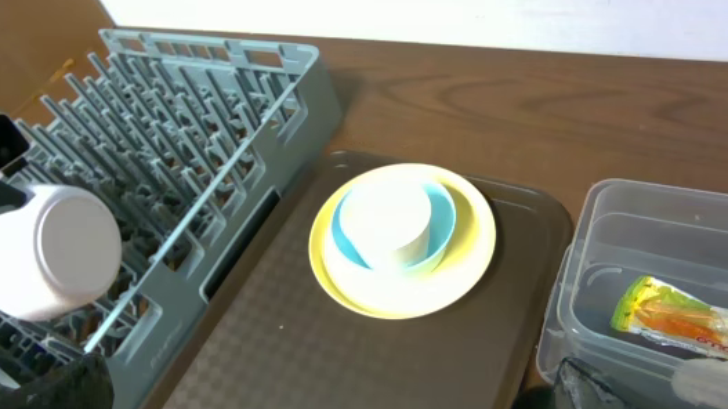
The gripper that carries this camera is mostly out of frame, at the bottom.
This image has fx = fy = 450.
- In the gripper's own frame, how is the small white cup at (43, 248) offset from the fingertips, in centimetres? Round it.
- left: 21cm, down: 7cm, forward: 22cm
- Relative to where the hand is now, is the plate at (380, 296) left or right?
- right
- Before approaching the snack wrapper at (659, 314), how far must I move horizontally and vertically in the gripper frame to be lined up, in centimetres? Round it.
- right: 25cm, down: 12cm
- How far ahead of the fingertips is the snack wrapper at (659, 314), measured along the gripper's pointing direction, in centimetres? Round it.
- about 21cm
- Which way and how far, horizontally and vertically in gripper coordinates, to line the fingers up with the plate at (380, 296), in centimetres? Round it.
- right: 5cm, down: 16cm
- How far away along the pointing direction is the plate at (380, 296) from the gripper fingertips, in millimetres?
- about 291mm
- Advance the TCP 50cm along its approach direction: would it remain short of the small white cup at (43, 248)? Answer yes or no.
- no
